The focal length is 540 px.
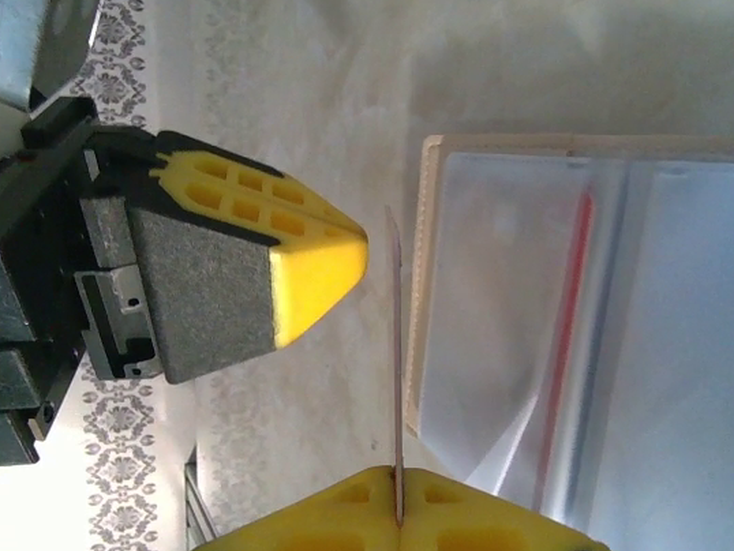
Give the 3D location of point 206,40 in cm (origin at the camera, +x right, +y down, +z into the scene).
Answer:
(-13.9, -20.5, 47.9)

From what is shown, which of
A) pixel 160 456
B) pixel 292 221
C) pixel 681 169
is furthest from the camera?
pixel 160 456

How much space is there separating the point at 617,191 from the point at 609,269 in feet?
0.056

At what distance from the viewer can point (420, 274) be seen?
0.624 ft

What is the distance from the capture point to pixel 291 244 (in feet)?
0.475

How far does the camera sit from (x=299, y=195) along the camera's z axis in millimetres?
173

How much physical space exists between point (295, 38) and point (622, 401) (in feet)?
0.846

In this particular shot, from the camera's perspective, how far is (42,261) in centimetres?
12.4

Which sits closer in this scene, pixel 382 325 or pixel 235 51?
pixel 382 325

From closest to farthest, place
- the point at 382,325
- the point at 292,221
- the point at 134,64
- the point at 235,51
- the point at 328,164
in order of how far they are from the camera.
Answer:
1. the point at 292,221
2. the point at 382,325
3. the point at 328,164
4. the point at 235,51
5. the point at 134,64

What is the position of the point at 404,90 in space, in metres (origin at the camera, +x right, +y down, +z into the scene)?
(0.014, -0.069, 0.201)

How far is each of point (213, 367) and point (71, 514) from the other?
564 millimetres

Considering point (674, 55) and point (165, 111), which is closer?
point (674, 55)

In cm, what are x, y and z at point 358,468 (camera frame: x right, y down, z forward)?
(-0.4, 8.8, 24.3)

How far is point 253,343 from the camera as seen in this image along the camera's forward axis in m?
0.155

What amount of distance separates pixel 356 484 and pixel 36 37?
0.107 meters

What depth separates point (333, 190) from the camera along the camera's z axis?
0.844ft

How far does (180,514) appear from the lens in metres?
0.644

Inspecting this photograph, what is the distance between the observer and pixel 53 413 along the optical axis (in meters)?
0.145

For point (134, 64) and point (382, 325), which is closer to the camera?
point (382, 325)

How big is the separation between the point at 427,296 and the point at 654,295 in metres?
0.088

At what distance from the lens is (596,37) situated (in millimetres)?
126

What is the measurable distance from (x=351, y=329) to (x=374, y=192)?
6.3 cm
